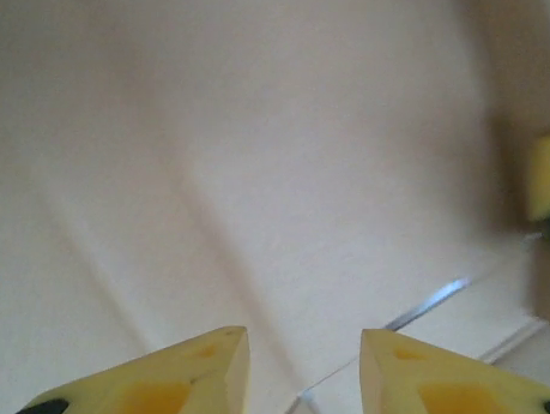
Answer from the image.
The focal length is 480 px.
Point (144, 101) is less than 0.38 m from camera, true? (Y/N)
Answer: Y
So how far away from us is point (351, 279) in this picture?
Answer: about 0.290 m
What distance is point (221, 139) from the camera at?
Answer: about 0.225 m
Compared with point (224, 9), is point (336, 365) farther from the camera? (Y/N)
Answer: Y
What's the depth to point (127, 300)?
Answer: about 0.193 m
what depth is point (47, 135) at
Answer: about 0.173 m
